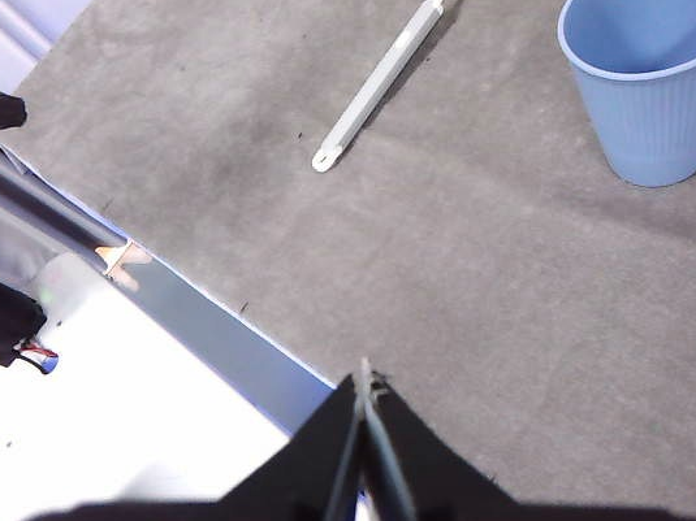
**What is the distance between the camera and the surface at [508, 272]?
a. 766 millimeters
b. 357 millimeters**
b.

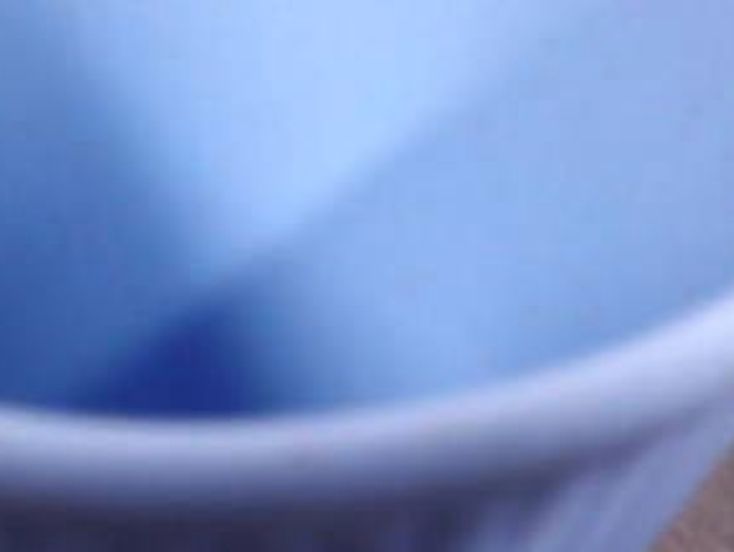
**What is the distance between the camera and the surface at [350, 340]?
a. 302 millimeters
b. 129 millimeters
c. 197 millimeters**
b.

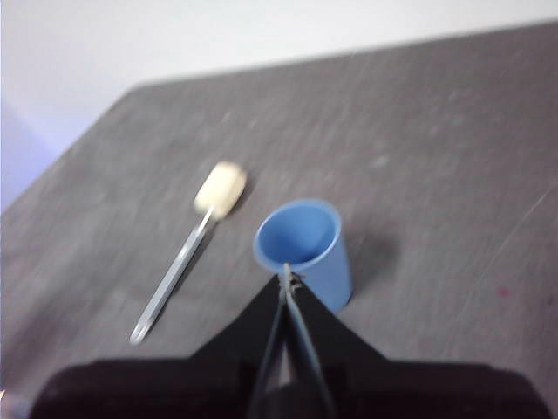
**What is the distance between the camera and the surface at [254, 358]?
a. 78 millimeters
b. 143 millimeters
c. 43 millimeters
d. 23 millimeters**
a.

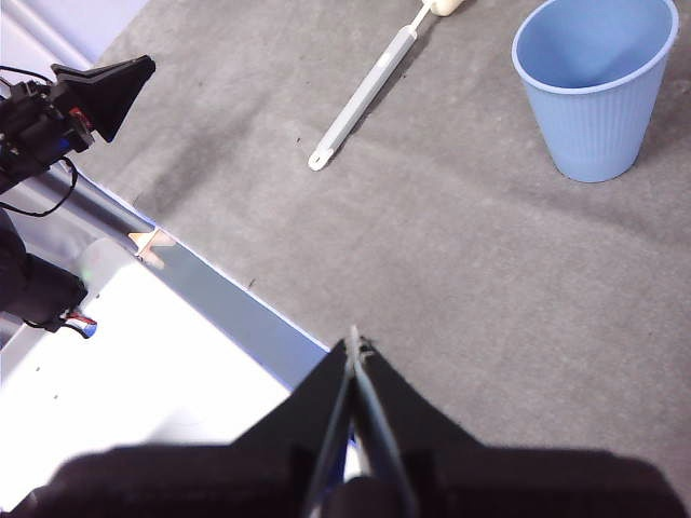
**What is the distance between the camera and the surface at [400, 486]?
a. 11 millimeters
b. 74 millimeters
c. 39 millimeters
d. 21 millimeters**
b.

